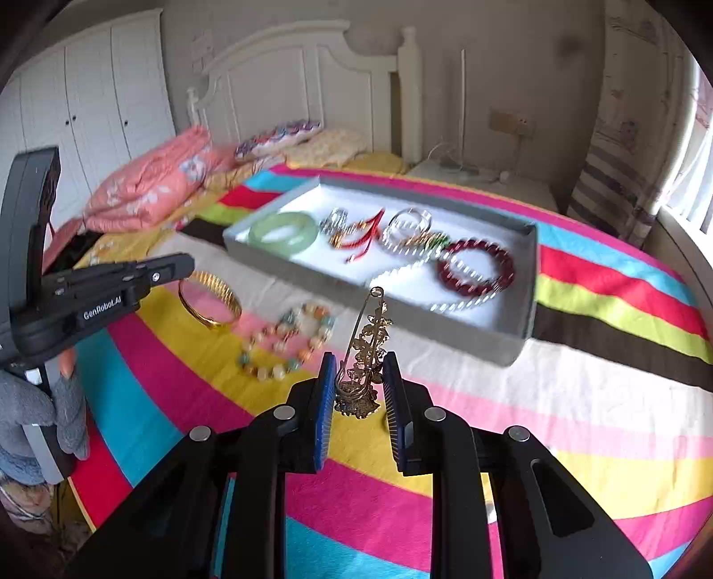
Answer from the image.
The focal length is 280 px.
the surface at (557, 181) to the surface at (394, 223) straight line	36.8 inches
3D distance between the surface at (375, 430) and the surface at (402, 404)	3.1 inches
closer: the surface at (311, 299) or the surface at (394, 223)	The surface at (311, 299)
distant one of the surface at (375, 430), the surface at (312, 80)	The surface at (312, 80)
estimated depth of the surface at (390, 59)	29.4 inches
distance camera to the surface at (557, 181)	30.7 inches
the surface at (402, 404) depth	3.2 inches
